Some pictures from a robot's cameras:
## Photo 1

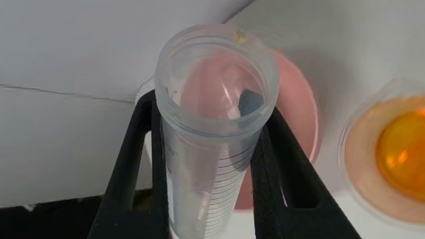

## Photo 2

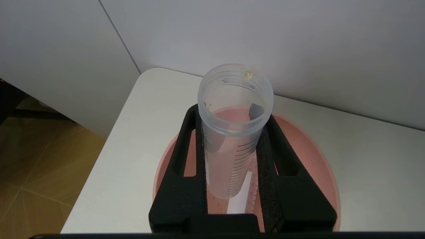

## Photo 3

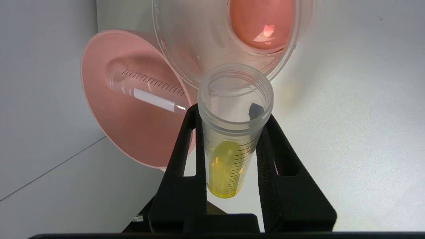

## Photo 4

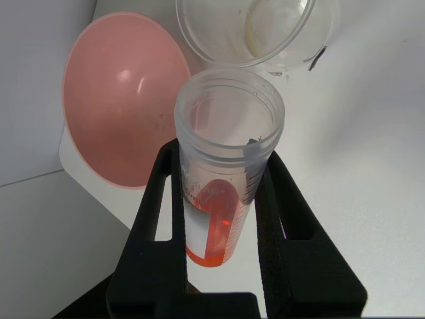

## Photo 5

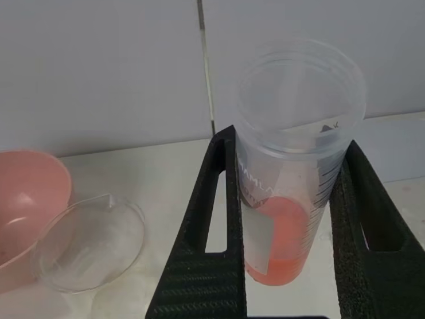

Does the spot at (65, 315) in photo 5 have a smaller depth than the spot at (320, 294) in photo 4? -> no
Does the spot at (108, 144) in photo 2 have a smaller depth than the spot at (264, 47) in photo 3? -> no
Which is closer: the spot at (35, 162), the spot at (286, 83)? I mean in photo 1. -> the spot at (286, 83)
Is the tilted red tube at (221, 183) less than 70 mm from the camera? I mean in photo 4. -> no
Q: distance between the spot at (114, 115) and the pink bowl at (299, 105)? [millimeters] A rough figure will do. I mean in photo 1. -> around 305 mm
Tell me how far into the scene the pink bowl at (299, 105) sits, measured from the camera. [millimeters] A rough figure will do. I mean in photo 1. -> around 325 mm
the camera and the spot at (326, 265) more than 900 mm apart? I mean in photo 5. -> no
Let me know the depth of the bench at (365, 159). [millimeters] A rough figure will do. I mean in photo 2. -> around 255 mm
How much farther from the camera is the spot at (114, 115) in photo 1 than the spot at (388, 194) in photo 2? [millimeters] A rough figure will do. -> 289 mm
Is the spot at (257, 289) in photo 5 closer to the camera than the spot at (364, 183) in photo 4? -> no
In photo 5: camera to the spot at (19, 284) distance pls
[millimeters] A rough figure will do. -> around 351 mm
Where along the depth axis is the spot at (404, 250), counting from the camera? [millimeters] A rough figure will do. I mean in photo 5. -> around 74 mm
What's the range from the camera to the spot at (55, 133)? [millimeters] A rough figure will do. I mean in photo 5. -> around 478 mm
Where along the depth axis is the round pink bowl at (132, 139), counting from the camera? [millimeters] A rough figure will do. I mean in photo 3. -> around 272 mm
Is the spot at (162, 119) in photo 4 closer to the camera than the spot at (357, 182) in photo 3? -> no
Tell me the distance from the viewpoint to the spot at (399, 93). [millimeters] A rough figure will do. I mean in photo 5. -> around 480 mm
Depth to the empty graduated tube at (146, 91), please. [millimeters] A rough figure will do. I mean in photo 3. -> around 238 mm
